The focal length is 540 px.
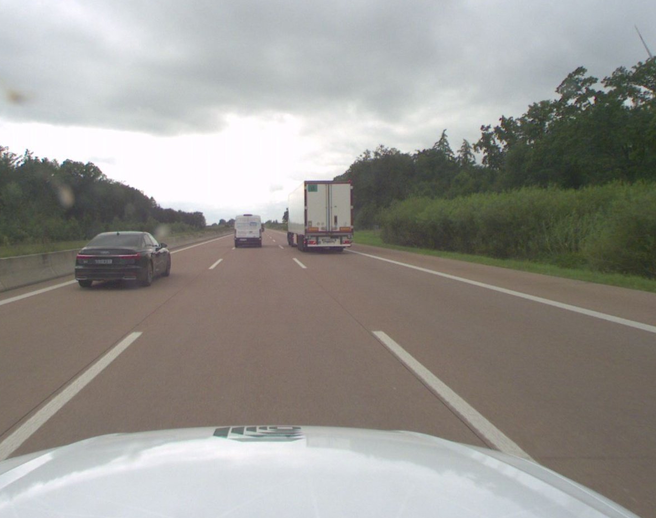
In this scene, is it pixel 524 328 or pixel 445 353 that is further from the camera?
pixel 524 328

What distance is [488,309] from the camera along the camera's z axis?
1017 centimetres

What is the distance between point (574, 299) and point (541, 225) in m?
16.3

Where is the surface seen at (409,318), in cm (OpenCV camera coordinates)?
(122, 92, 907)

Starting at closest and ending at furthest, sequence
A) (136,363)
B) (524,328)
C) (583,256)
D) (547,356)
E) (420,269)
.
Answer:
(136,363) → (547,356) → (524,328) → (420,269) → (583,256)

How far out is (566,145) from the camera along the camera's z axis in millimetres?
52675

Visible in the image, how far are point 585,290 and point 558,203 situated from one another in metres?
15.0

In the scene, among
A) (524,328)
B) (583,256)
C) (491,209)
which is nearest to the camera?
(524,328)

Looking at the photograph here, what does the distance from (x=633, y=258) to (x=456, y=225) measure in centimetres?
1393

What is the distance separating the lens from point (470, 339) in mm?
7516

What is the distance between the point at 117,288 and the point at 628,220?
644 inches

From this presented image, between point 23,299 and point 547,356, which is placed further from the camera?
point 23,299

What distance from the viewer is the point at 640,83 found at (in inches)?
2197

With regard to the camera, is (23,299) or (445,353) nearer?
(445,353)

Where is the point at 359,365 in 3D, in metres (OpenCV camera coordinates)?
(0.28, 1.13, 6.02)

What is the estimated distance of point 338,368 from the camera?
585 cm

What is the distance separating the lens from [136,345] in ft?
22.4

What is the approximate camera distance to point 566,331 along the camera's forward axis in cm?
811

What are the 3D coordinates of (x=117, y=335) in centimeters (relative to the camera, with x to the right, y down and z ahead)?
(-302, 108, 731)

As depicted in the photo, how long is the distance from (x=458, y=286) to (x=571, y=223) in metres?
13.4

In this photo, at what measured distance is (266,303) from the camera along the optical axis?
10576mm

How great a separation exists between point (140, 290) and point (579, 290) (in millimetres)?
10151

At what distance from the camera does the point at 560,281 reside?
594 inches
